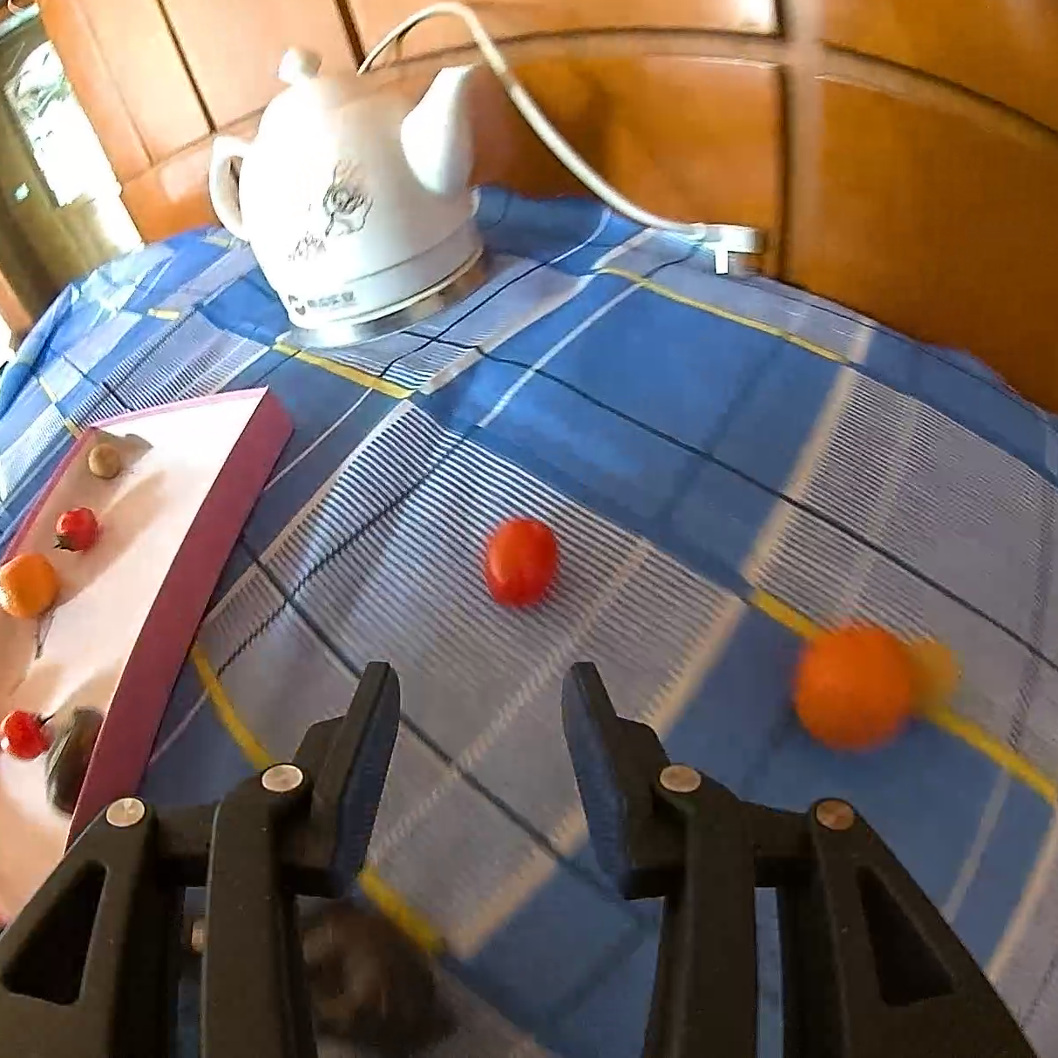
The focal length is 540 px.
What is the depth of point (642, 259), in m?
0.310
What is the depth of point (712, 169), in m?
0.268
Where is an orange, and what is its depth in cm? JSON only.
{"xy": [853, 690], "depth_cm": 11.8}
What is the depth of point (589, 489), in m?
0.210
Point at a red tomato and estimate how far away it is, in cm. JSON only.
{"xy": [520, 562], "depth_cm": 17.6}
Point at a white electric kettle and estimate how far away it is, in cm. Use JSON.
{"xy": [356, 196], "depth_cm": 24.9}
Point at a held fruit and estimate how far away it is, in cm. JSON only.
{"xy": [361, 985], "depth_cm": 10.2}
